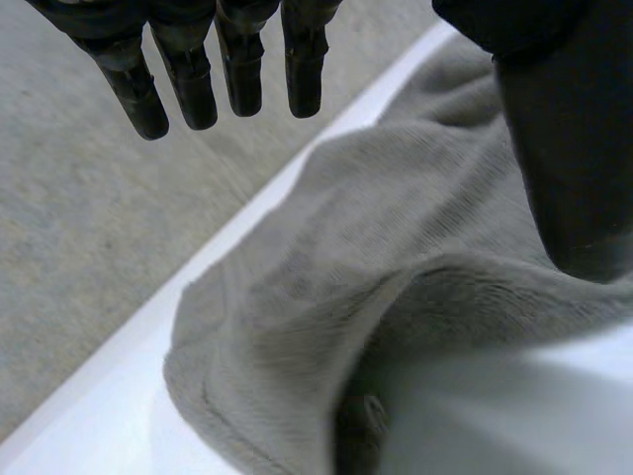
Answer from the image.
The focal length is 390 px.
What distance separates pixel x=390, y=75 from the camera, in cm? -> 76.4
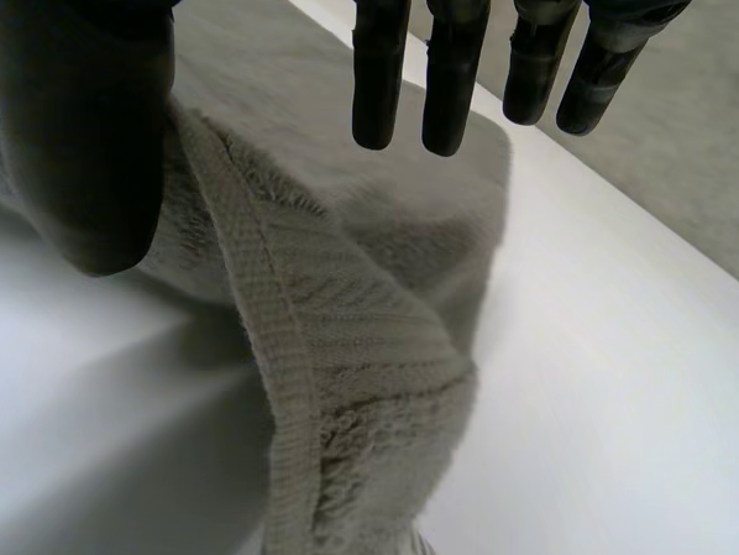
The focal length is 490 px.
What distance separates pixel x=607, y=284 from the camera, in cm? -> 37.0
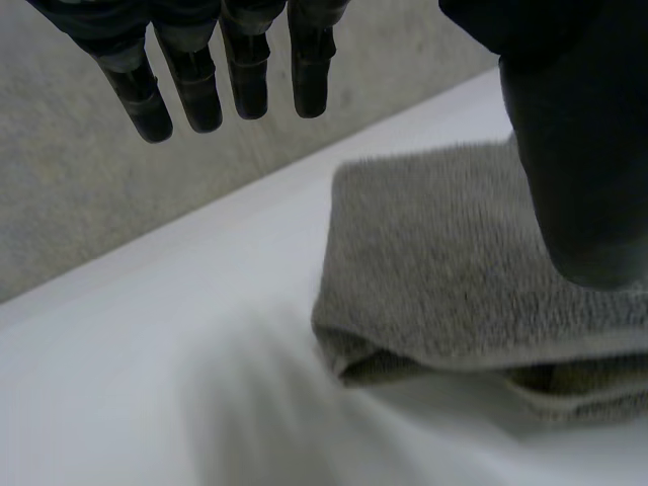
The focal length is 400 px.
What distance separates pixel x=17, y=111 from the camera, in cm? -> 54.5
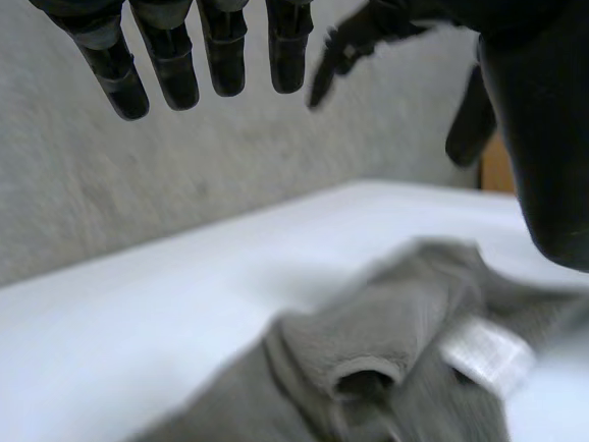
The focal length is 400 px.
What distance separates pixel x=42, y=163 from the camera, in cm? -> 60.1
